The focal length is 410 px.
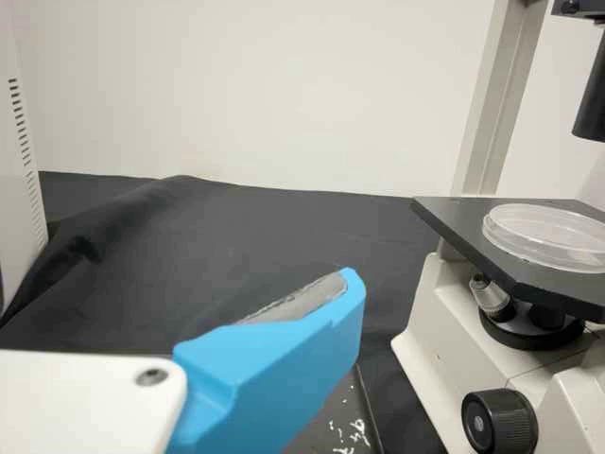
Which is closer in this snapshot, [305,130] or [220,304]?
[220,304]

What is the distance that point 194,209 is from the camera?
2.823 feet

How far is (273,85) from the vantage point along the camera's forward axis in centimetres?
95.1

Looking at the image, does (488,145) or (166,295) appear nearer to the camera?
(488,145)

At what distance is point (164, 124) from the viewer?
3.298 ft

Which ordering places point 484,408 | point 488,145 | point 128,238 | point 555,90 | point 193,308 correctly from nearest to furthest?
point 484,408, point 488,145, point 193,308, point 128,238, point 555,90

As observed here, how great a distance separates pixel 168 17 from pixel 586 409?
98.7cm

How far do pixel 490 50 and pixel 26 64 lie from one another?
1.022m

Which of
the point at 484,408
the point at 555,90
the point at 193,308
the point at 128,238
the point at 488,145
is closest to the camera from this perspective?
the point at 484,408

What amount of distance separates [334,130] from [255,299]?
546mm

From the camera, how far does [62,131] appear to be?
3.376 ft

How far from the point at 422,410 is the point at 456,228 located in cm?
18.7

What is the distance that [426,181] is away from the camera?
1.011 metres

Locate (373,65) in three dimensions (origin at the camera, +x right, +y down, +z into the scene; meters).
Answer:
(0.157, -0.356, 0.920)

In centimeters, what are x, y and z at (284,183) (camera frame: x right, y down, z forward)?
(-4.8, -10.7, 103.9)

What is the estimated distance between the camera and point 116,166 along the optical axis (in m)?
1.059

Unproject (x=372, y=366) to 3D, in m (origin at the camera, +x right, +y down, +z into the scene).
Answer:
(0.076, 0.152, 0.448)

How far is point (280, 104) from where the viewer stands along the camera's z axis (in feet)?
3.169

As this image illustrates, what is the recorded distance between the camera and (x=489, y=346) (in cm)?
33.6

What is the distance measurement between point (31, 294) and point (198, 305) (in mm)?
210

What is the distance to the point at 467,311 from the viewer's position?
1.240 ft

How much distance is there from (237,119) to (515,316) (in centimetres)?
80.4

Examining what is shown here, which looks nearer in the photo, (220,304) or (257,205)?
(220,304)
